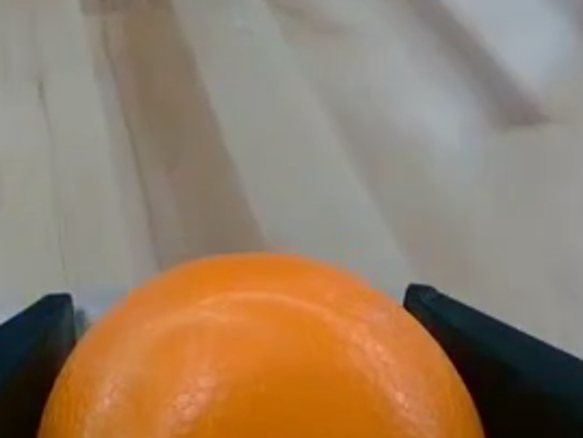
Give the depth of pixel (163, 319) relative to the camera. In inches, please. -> 3.0 in
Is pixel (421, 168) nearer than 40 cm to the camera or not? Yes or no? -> Yes
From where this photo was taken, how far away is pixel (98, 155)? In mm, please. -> 256 mm
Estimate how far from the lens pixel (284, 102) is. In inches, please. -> 11.4 in
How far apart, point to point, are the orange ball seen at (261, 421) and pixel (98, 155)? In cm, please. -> 20.4 cm
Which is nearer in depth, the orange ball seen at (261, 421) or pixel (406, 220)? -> The orange ball seen at (261, 421)
